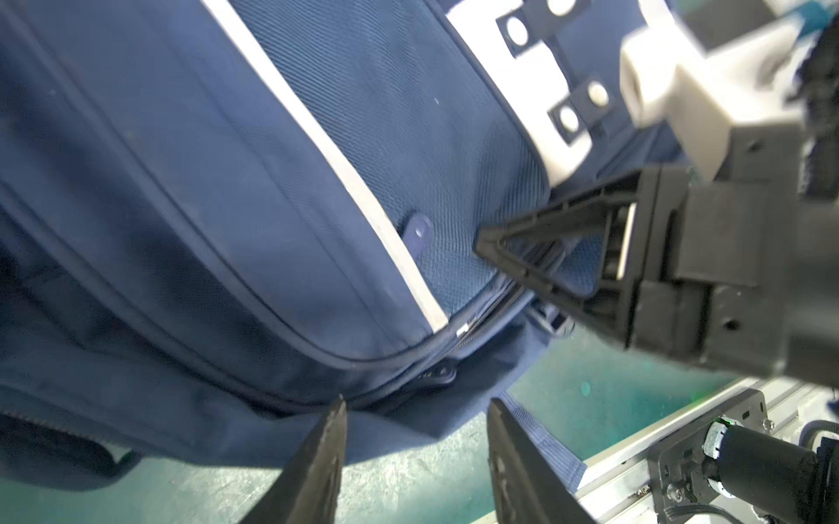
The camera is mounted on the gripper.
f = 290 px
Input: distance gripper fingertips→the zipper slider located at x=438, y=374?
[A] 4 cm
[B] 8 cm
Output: [B]
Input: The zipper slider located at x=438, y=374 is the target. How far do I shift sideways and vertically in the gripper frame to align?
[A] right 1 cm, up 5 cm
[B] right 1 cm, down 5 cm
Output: [B]
